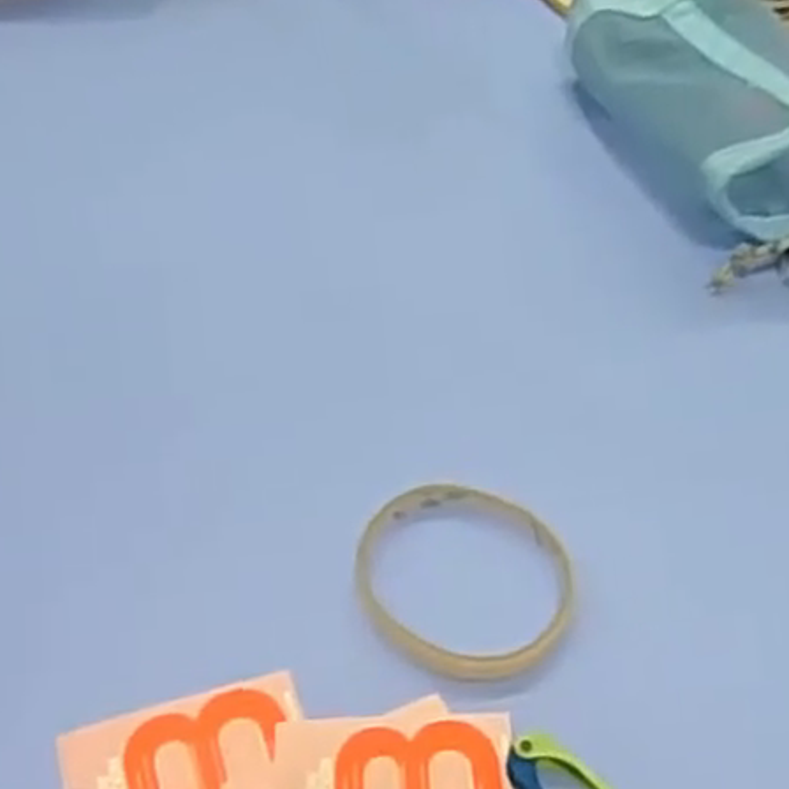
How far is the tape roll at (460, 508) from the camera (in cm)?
47.2
